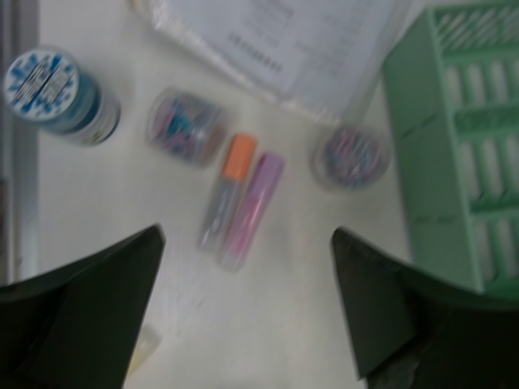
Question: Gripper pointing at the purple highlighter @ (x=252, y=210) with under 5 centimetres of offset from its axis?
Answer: No.

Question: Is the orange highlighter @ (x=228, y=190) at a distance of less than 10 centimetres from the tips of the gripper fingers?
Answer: No.

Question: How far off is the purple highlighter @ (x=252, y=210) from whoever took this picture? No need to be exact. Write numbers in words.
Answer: Thirty centimetres.

